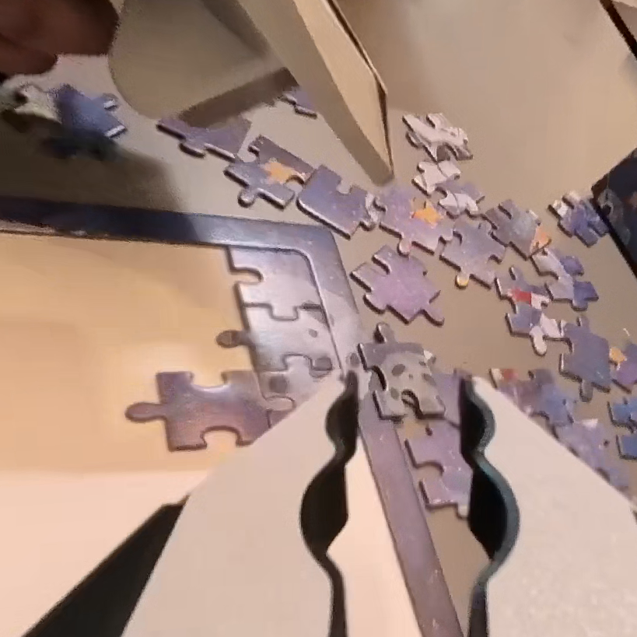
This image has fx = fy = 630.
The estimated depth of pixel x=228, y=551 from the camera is 0.084 meters.
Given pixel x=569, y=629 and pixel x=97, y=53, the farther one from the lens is pixel x=97, y=53.
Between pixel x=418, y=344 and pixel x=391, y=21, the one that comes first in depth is pixel x=418, y=344.
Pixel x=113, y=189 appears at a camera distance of 0.251 meters.
